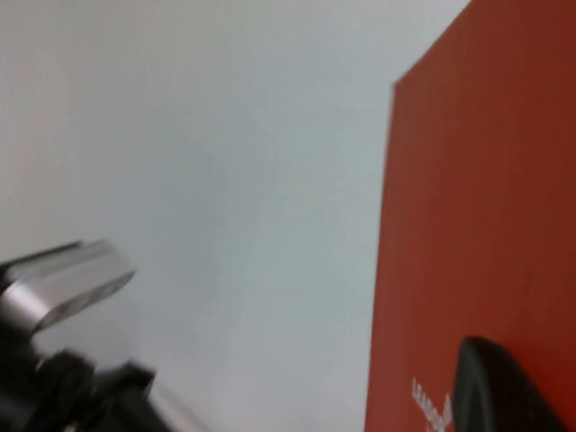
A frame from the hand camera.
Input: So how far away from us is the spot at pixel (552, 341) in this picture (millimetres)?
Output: 96 millimetres
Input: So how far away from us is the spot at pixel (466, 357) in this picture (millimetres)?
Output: 107 millimetres
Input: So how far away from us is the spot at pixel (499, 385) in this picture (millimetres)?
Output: 90 millimetres
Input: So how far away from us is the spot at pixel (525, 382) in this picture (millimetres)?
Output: 91 millimetres
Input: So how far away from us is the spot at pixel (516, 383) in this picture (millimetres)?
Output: 90 millimetres
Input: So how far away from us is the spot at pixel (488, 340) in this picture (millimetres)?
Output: 110 millimetres
